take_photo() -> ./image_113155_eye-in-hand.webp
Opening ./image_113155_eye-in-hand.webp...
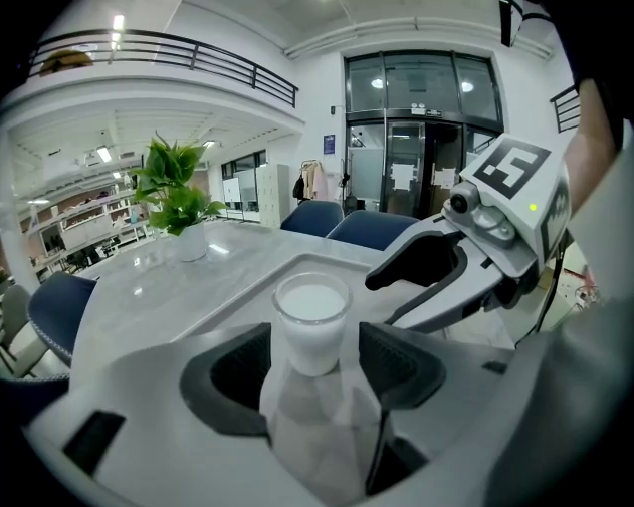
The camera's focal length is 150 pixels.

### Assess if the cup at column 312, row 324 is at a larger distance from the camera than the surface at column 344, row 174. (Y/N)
N

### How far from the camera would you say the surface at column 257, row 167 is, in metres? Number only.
4.73

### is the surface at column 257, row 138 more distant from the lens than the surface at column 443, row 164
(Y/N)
Y

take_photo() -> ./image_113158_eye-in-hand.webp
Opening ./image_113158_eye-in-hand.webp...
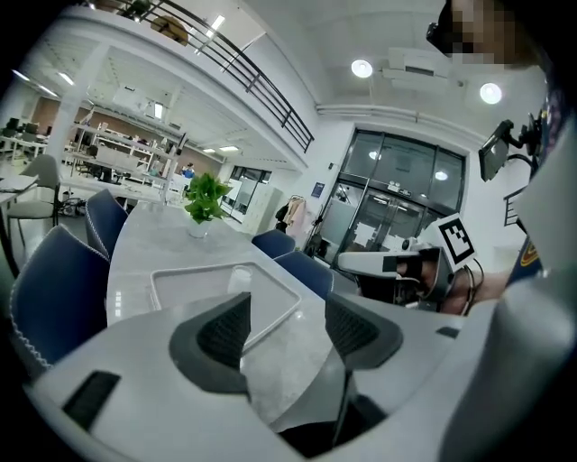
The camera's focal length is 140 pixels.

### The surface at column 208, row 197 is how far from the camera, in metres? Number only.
0.53

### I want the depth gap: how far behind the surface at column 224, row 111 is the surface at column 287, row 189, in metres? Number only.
2.44

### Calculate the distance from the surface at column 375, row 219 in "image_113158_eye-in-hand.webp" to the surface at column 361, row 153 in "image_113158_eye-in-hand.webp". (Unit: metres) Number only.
2.16

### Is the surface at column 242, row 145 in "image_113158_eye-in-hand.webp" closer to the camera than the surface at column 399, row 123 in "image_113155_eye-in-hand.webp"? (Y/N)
N

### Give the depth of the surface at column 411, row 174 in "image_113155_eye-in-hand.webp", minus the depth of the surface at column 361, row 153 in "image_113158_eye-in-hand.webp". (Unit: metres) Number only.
-0.94

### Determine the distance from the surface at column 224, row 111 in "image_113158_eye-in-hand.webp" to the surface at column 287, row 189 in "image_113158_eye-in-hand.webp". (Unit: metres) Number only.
2.93

